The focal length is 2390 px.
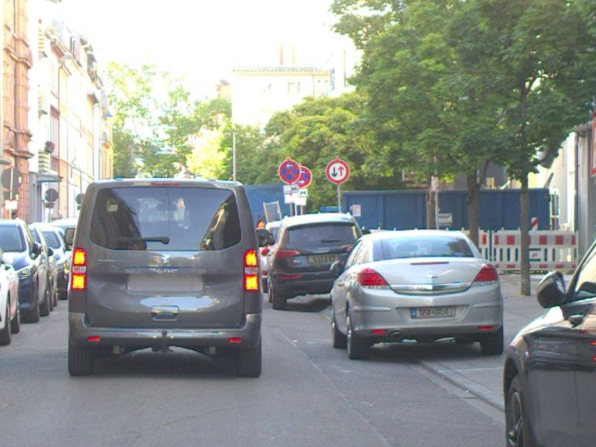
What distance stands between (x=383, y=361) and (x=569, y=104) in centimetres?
1611

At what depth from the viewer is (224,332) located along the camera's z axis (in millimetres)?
21822

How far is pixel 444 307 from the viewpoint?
25.7 meters

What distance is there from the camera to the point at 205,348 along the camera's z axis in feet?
71.3

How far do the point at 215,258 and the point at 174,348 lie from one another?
903mm

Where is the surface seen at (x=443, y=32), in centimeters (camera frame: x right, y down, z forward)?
(313, -407, 5153)

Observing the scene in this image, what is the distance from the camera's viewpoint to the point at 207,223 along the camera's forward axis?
862 inches

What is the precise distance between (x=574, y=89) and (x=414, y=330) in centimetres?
1932

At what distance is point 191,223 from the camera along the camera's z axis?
21877mm

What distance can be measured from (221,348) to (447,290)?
4.42 m

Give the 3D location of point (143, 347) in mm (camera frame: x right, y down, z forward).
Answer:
(-1407, 1122, 21681)

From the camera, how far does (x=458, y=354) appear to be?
27.2 meters

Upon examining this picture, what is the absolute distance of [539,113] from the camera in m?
42.4

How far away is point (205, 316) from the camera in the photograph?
2185 centimetres

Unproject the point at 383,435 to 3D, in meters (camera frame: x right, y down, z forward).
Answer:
(0.60, 1.48, 16.80)

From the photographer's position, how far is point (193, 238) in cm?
2187

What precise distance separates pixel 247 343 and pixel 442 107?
2881 centimetres
